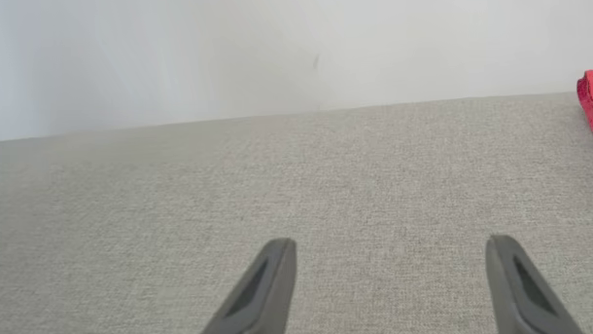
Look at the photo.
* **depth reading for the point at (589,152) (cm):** 26
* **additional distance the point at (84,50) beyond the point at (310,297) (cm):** 44
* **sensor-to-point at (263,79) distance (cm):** 61
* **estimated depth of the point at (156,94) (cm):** 65
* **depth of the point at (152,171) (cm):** 36
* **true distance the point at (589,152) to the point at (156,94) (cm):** 52
